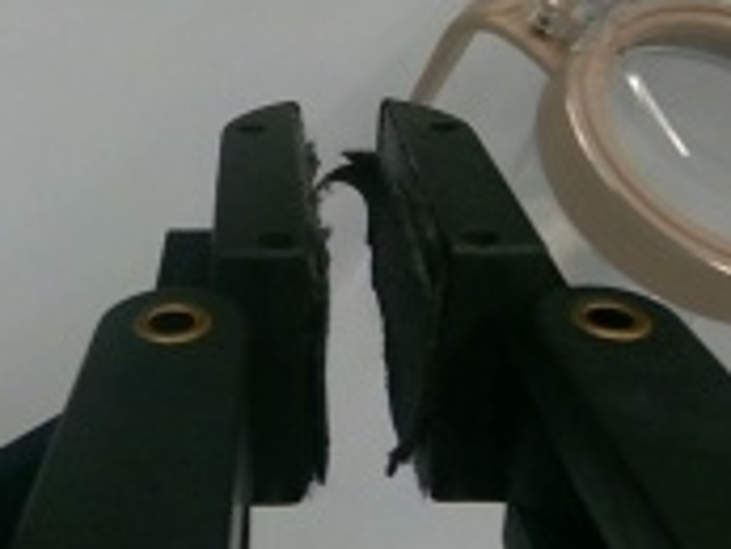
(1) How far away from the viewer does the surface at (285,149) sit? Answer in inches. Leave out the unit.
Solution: 4.1
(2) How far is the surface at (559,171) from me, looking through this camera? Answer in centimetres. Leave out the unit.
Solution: 20.0
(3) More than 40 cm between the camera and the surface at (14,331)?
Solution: no
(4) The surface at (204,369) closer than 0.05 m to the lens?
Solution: no
